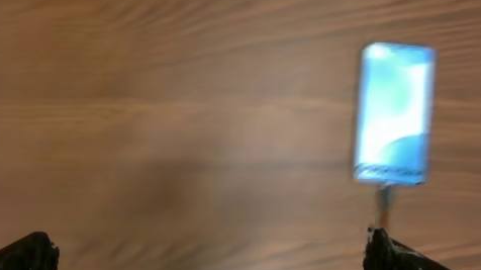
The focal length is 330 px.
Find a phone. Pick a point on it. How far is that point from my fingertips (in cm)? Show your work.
Where the fingertips would meet: pixel (210, 251), depth ~ 9.5 cm
Phone: pixel (392, 115), depth ~ 37.5 cm
Forward = object depth - fingertip depth = 37.5 - 9.5 = 28.0 cm
Right of the fingertips ~ 20.6 cm
Down from the fingertips ~ -5.6 cm
Total distance = sqrt(forward**2 + right**2 + down**2) = sqrt(28.0**2 + 20.6**2 + (-5.6)**2) = 35.2 cm
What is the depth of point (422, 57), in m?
0.377
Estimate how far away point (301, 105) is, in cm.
38.4
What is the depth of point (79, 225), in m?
0.380
